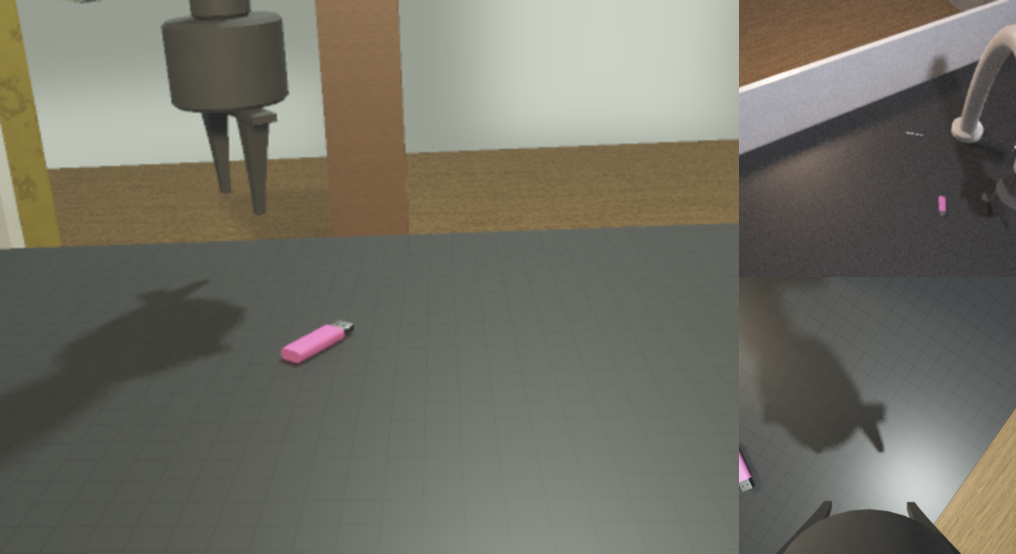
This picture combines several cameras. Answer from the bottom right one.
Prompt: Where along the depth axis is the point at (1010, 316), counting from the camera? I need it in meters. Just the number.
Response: 0.211

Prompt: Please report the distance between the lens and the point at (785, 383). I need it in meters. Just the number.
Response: 0.199

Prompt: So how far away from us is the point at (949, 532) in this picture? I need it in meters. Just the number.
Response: 1.163

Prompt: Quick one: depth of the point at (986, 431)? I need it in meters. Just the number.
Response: 0.218

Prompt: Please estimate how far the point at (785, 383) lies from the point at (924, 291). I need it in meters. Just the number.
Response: 0.180

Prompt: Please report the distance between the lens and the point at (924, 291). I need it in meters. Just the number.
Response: 0.203

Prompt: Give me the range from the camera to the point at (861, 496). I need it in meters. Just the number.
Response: 0.213

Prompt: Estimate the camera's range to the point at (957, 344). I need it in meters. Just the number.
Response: 0.209

